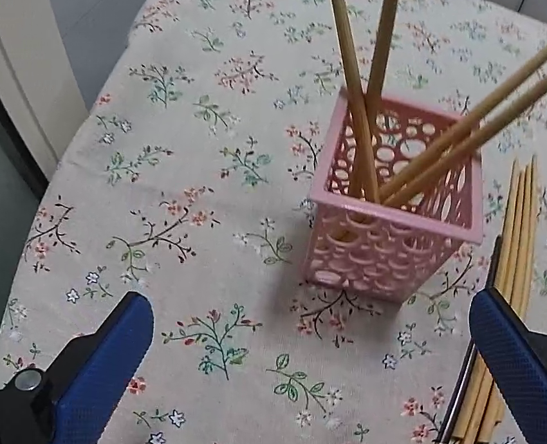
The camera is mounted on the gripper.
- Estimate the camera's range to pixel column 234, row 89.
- That's 12.6 inches.
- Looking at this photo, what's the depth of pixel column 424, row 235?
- Estimated at 6.5 inches.
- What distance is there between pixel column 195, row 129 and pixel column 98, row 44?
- That's roughly 12.4 inches.
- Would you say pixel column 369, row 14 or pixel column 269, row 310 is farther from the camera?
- Pixel column 369, row 14 lies farther out.
